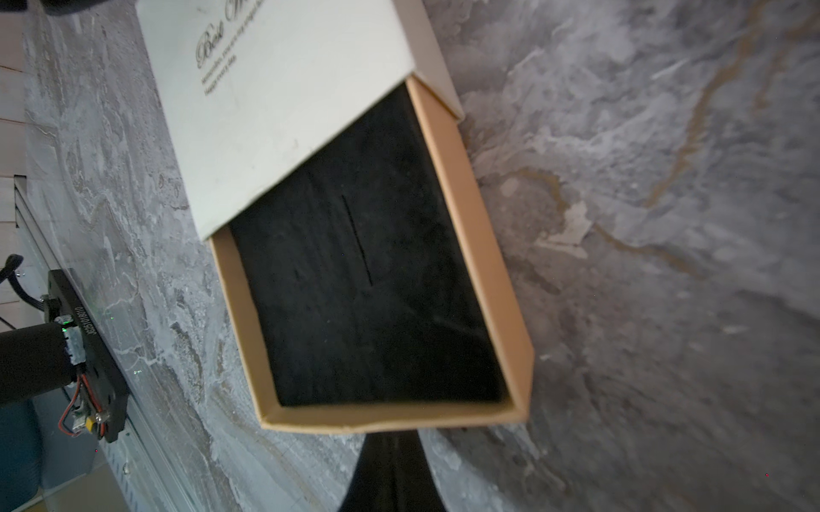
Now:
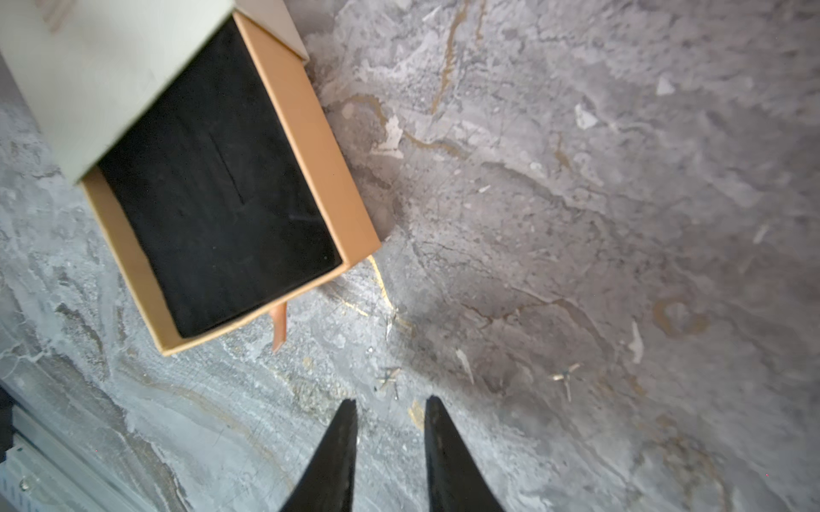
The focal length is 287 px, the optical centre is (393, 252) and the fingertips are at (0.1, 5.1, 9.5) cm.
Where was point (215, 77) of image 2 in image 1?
[363, 139]
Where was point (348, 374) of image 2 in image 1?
[459, 504]
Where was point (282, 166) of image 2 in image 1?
[434, 255]
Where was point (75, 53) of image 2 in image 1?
[224, 116]
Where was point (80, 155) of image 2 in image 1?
[212, 215]
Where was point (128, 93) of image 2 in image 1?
[268, 160]
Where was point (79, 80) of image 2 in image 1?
[223, 141]
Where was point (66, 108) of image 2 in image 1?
[207, 166]
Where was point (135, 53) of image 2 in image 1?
[282, 119]
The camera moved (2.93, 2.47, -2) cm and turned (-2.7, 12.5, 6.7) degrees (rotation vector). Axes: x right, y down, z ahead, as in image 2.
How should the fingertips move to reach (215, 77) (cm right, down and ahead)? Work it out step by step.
Match in image 1: (363, 139)
Lens distortion: small
With the camera's turn undone = (363, 139) rotated by (2.7, -12.5, -6.7) degrees = (281, 125)
Disparity in x = 281 - 215 = 66 px
Pixels from centre = 281 - 393 = -112 px
Depth = (focal length · move right - pixels from centre · move ahead) / disparity = (287 · 2.93 - (-112) · (-2)) / 66 = (840.91 - 224) / 66 = 616.91 / 66 = 9.3 cm
Right of the camera ≈ -5.8 cm
Down from the camera ≈ -5.3 cm
From the fingertips = (right, down, depth) - fingertips = (-5.8, -5.3, 9.3) - (0.1, 5.1, 9.5) = (-5.9, -10.4, -0.2) cm
Between the fingers? no
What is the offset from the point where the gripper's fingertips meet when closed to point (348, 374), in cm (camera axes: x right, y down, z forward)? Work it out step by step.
Match in image 1: (459, 504)
Lens distortion: small
With the camera's turn undone = (459, 504) rotated by (2.7, -12.5, -6.7) degrees = (420, 468)
Disparity in y = 468 - 374 = 94 px
Pixels from centre = 468 - 252 = 216 px
Depth = (focal length · move down - pixels from centre · move ahead) / disparity = (287 · 2.47 - 216 · (-2)) / 94 = (708.89 - (-432)) / 94 = 1140.89 / 94 = 12.1 cm
Right of the camera ≈ -1.9 cm
Down from the camera ≈ 4.8 cm
From the fingertips = (right, down, depth) - fingertips = (-1.9, 4.8, 12.1) - (0.1, 5.1, 9.5) = (-2.0, -0.3, 2.6) cm
Between the fingers? no
